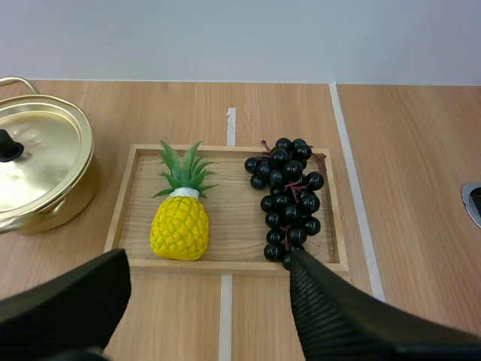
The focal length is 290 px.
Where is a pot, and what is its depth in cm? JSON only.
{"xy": [30, 172], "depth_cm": 29.9}
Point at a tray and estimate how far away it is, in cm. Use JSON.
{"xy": [233, 217], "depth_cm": 34.8}
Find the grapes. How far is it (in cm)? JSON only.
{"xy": [291, 171], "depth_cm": 31.1}
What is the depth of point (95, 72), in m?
0.463
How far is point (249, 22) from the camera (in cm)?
39.0
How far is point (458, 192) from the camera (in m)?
0.377
